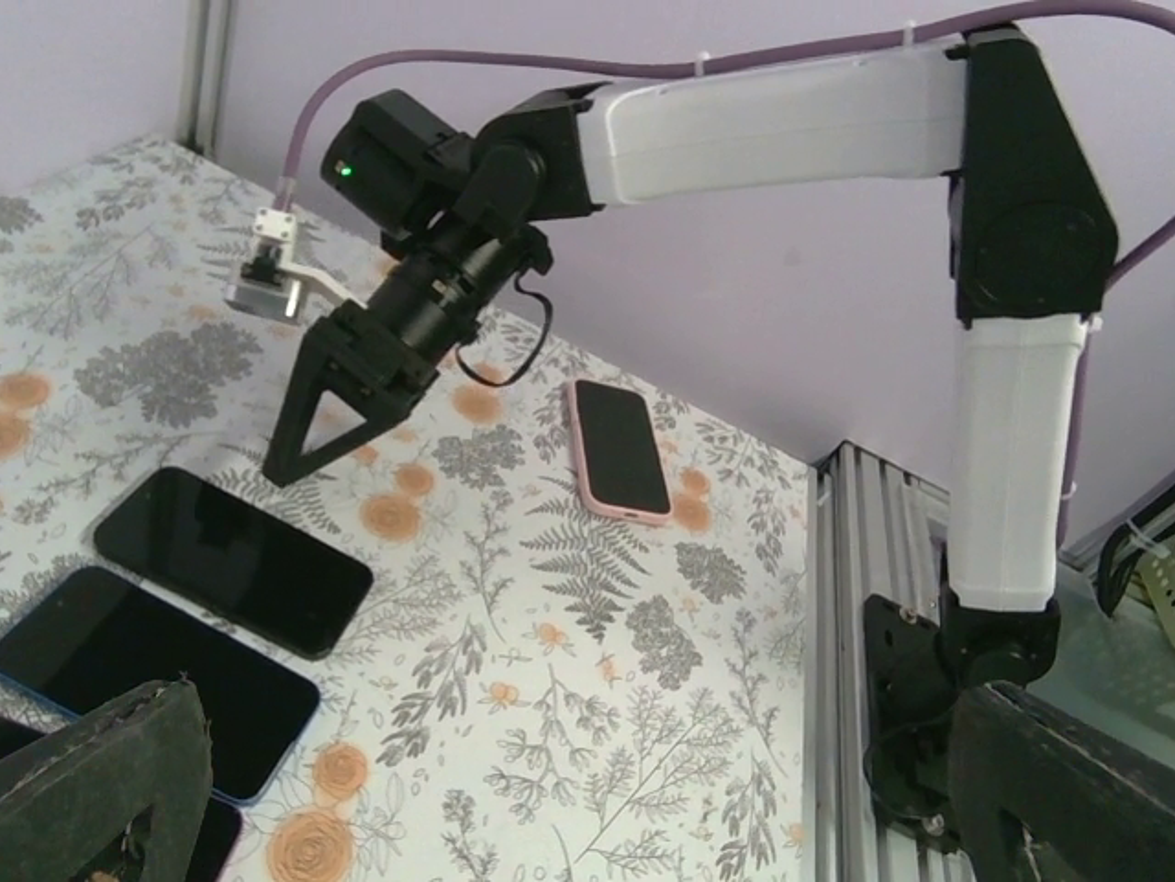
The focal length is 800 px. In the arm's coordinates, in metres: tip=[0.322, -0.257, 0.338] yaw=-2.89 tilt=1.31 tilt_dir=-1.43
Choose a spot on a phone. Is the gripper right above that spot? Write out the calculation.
Phone: at (186, 533)
Going straight down, the gripper lands: below the image
Error right in the image ≈ -0.118 m
Error up in the image ≈ 0.259 m
Image right, in the arm's axes = (cos(yaw), sin(yaw)) = (cos(-2.89), sin(-2.89)) = (-0.969, -0.249)
Image up, in the arm's axes = (-sin(yaw), cos(yaw)) = (0.249, -0.969)
Move = error right × image right + error up × image up = -0.118 × (-0.969, -0.249) + 0.259 × (0.249, -0.969) = (0.179, -0.222) m
Goal = tip + move = (0.322, -0.257) + (0.179, -0.222) = (0.501, -0.479) m
Distance to move = √(0.179² + (-0.222)²) = 0.285 m
Lined up (within 0.02 m)? 0.285 ≥ 0.02, so no
